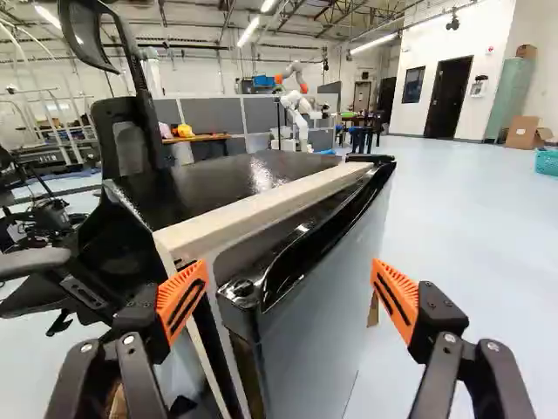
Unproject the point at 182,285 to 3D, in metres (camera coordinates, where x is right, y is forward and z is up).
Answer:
(-0.071, 0.140, -0.045)

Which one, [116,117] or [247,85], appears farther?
[247,85]

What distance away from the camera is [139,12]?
4.395 meters

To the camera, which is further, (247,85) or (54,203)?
(247,85)

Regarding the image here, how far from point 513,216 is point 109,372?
2783 mm

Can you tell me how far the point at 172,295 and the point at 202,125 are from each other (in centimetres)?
318.4

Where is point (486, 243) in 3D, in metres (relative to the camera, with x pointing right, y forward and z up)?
(1.464, 1.510, -0.188)

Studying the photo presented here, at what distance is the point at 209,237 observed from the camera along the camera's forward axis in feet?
0.665

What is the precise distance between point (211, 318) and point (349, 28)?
8.822m

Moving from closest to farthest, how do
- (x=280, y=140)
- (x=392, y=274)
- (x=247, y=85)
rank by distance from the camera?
1. (x=392, y=274)
2. (x=280, y=140)
3. (x=247, y=85)

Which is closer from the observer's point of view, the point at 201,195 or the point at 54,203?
the point at 201,195

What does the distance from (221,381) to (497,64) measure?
7.331 m

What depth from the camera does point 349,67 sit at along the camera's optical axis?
22.194 ft

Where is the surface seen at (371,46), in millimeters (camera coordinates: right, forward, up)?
(2696, 6551, 5487)

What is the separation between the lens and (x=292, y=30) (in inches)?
231.21

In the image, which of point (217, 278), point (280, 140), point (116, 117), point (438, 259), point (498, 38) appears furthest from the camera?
point (498, 38)

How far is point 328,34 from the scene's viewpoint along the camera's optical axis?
6232 millimetres

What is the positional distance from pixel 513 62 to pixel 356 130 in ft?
13.153

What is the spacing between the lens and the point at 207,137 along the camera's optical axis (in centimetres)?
250.1

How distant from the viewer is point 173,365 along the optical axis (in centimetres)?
84.5

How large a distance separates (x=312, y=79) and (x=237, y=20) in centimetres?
263.8

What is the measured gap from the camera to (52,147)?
11.742ft

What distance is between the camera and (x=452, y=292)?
1126 millimetres
